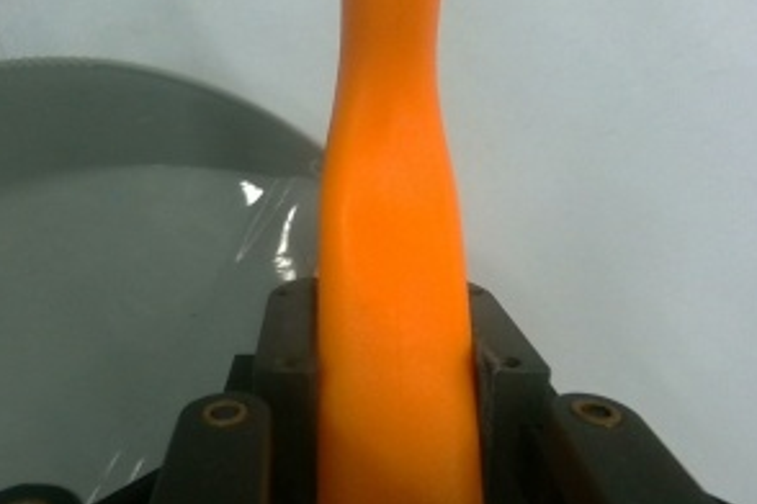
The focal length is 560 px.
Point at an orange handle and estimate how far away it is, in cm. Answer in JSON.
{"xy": [400, 482], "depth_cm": 7.5}
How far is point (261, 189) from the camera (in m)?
0.187
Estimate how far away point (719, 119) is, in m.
0.184
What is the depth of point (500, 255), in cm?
17.3
